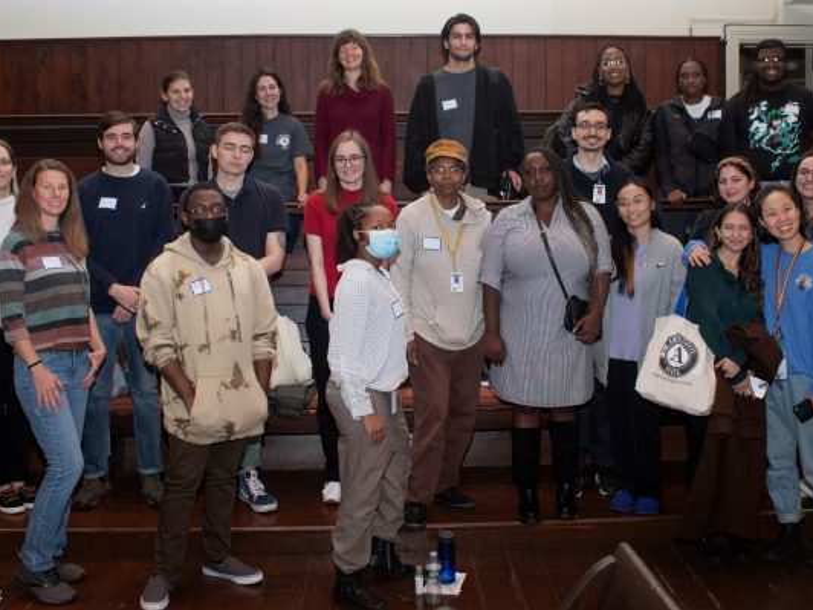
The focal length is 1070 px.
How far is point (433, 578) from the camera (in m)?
4.25
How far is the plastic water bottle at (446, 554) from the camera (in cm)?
429.7
